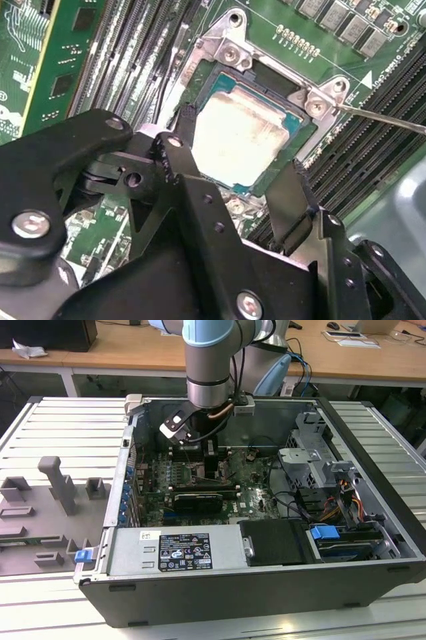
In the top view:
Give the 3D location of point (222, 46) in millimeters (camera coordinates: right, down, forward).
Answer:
(4, -48, 139)

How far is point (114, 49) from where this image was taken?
0.14m

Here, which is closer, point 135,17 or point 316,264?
point 316,264

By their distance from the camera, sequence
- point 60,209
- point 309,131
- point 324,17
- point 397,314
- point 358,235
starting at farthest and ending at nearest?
point 358,235 → point 309,131 → point 324,17 → point 397,314 → point 60,209

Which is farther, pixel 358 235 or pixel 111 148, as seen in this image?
pixel 358 235

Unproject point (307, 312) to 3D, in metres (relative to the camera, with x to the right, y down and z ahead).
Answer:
(0.022, 0.036, 0.075)

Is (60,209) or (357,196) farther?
(357,196)

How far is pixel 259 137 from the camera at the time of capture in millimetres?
155

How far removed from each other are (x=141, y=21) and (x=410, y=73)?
0.391ft

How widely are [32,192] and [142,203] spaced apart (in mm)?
45

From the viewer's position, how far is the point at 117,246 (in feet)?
0.70

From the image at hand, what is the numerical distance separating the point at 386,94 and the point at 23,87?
0.17 metres

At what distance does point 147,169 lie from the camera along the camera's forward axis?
0.10 m

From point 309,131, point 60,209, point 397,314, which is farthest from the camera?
point 309,131

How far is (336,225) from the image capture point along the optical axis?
114mm

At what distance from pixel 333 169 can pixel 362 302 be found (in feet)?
0.33

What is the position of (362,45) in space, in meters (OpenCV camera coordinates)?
(0.063, -0.048, 0.136)

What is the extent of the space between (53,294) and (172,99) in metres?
0.11

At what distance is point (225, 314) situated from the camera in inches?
2.24

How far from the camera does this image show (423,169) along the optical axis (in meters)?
0.17

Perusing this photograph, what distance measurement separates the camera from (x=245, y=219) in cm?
19.2

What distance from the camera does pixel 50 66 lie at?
0.402 feet

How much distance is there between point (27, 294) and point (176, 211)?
0.04 metres
